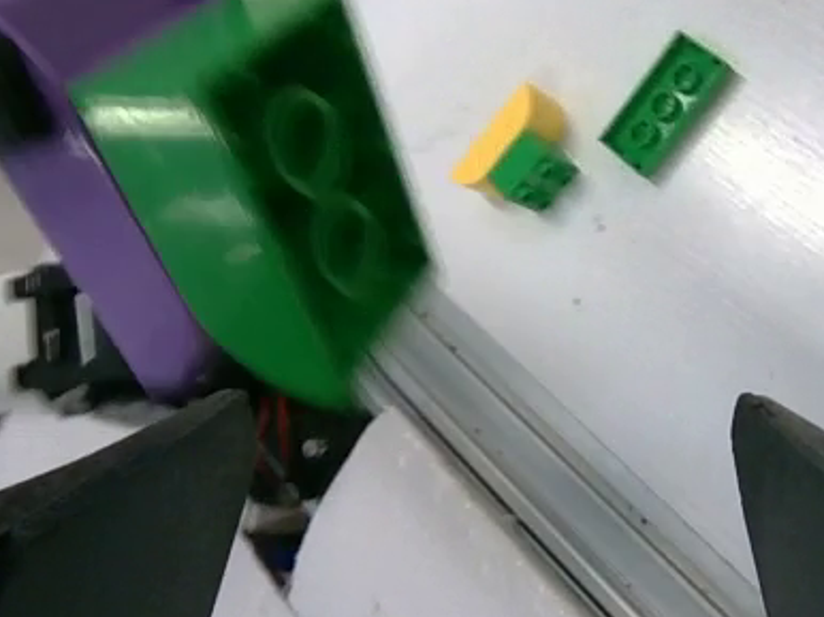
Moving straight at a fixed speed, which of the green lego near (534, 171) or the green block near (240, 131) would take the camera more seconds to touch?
the green lego

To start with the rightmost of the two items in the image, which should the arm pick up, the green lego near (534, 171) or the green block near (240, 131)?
the green lego

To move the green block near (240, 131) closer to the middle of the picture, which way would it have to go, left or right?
right

